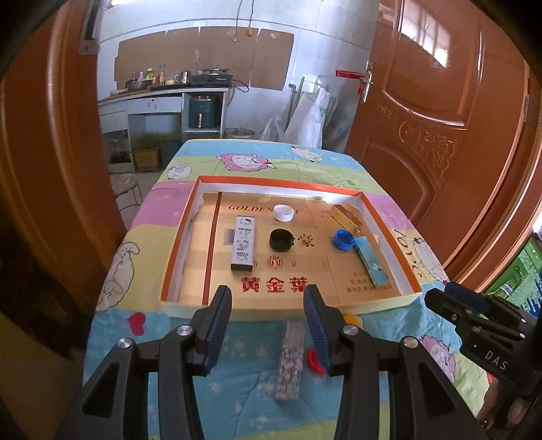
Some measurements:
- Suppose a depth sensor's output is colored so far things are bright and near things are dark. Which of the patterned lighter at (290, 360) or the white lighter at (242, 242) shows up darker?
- the patterned lighter
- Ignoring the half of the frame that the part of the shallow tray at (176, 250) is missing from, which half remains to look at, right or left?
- left
